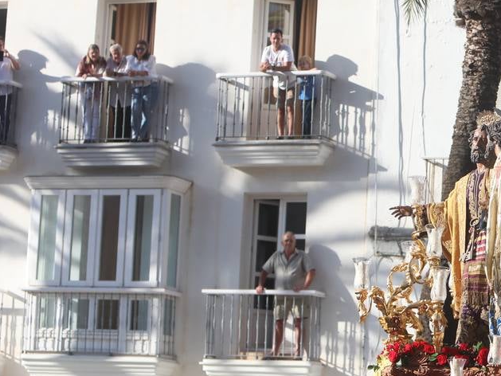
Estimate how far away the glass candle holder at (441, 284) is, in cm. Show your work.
Opposite edges: (440, 266), (439, 301)
Actual size ≈ 27.9 cm
Apparent size = √((440 - 439)² + (301 - 266)²) = 35 px
Focal length ≈ 1720 px
Depth = focal length · actual size / apparent size = 1720 · 27.9 / 35 = 1371.1 cm
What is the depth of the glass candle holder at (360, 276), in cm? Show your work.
Opposite edges: (359, 256), (360, 290)
Actual size ≈ 28.1 cm
Apparent size = √((360 - 359)² + (290 - 256)²) = 34 px
Depth = focal length · actual size / apparent size = 1720 · 28.1 / 34 = 1421.5 cm
